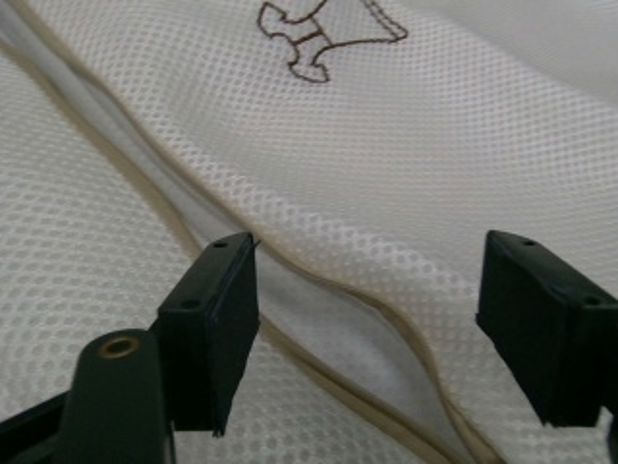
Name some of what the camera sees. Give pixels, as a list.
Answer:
- mesh [506,126]

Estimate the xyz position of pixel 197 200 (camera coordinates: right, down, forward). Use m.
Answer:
(-0.045, -0.013, 0.173)

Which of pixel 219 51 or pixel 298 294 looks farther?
pixel 219 51

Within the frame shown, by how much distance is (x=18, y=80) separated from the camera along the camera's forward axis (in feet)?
0.65

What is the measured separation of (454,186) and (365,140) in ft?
0.18

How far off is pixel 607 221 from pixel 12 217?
25.3 cm

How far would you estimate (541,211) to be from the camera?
0.20 meters

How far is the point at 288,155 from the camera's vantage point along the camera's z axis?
217 millimetres

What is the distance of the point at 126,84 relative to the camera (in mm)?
198

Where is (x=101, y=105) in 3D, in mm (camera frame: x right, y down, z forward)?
(-93, -57, 194)

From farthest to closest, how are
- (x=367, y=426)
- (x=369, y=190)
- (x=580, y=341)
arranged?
1. (x=369, y=190)
2. (x=367, y=426)
3. (x=580, y=341)

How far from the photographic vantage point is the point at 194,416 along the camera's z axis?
73 millimetres

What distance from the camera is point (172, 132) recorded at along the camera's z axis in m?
0.18

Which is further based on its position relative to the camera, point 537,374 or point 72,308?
point 72,308

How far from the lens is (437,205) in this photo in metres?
0.20

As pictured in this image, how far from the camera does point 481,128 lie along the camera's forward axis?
22.8 centimetres

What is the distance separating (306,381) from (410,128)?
0.16m
